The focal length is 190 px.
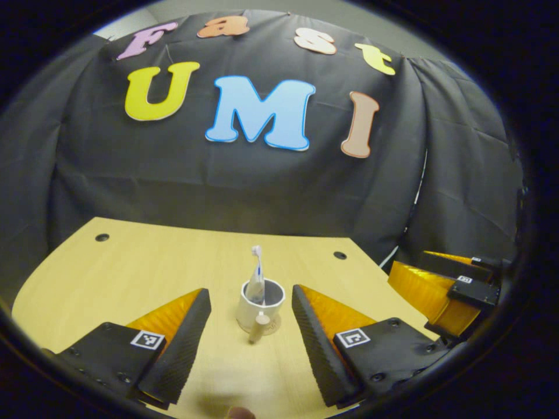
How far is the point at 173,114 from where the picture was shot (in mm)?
457

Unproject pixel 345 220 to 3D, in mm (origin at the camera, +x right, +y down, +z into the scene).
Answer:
(275, 51, 746)

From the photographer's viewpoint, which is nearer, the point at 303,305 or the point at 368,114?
the point at 303,305

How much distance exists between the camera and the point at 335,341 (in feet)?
0.212

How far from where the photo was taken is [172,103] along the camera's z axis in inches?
16.88

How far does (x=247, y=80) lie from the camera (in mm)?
449

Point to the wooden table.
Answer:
(140, 273)

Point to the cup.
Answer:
(255,309)

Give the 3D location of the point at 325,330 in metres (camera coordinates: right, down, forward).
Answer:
(0.027, 0.072, 0.078)

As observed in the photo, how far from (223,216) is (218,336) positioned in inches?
18.04

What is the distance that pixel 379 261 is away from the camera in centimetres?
76.0

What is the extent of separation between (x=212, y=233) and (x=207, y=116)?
47.6 cm

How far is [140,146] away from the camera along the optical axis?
0.475 metres

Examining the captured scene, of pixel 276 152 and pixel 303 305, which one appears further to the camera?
pixel 276 152

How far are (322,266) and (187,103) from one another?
75.9cm

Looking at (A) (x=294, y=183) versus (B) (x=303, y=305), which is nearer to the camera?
(B) (x=303, y=305)

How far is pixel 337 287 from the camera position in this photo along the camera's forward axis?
514 millimetres

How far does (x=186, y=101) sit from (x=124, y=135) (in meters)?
0.267

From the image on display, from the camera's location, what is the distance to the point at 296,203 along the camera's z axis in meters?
0.684
